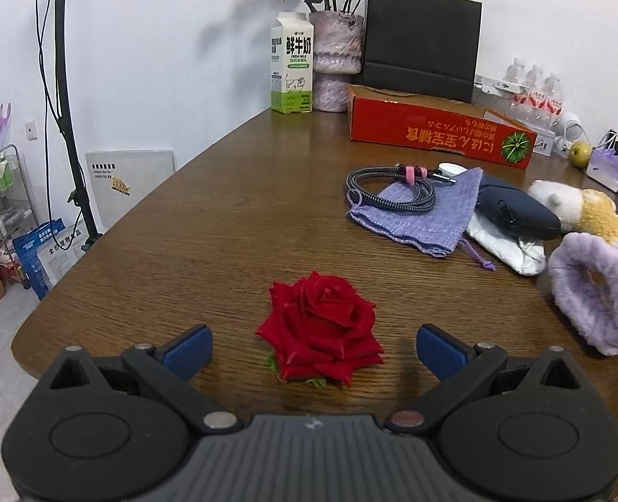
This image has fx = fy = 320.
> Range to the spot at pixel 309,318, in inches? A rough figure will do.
Approximately 5 inches.
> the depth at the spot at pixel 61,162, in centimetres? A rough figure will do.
Its depth is about 99 centimetres.
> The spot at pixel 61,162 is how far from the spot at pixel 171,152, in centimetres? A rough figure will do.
It comes to 60 centimetres.
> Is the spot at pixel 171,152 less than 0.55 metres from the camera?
no
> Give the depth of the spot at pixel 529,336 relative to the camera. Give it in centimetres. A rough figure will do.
Depth: 16 centimetres.
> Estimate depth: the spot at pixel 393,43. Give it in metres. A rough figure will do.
Estimated at 0.57 metres.
